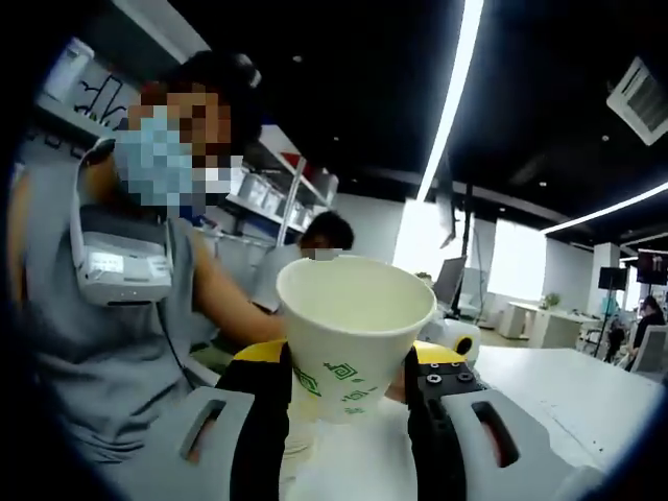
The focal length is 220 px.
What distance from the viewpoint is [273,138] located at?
280.3cm

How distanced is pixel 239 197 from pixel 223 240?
38.8 cm

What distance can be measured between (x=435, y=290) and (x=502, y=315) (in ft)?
13.933

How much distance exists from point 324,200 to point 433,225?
2.799 meters

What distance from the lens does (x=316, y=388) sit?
0.296 ft

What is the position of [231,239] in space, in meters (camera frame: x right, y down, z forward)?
(-0.947, -0.046, 1.697)

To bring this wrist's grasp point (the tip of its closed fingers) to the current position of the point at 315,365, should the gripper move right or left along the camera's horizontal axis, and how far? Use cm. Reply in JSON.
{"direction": "left", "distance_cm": 2.3}

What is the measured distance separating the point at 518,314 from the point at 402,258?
2983 mm

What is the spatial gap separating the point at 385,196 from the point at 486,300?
3.464m

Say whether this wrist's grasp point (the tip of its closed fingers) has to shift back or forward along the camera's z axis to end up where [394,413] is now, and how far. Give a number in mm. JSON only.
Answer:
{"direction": "forward", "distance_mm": 156}

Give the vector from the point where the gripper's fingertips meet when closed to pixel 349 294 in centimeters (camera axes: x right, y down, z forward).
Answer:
(-0.8, -2.6, 0.0)

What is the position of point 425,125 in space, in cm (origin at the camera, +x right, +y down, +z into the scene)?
(110.6, -161.8, 255.0)

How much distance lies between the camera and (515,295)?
3983 millimetres

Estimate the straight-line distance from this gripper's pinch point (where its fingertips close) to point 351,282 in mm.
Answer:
34

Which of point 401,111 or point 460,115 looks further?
point 401,111

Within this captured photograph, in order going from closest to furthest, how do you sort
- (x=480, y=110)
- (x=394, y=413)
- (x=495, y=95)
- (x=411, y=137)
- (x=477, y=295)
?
(x=394, y=413)
(x=495, y=95)
(x=480, y=110)
(x=411, y=137)
(x=477, y=295)

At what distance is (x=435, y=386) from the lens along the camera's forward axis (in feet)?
0.225

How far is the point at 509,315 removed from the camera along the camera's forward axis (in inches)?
136.85

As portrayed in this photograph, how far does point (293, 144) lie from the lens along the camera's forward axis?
3345 mm

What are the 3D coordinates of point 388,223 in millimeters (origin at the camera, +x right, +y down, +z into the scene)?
(1064, -499, 5150)

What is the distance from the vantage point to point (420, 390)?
6.9 centimetres

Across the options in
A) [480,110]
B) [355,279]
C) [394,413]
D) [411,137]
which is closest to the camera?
[355,279]

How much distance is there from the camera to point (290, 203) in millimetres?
2377

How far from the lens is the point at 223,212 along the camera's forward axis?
211.8 cm

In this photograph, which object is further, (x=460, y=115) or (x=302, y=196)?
(x=302, y=196)

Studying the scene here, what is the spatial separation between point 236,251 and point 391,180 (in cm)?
356.2

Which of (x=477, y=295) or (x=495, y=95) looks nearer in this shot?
(x=495, y=95)
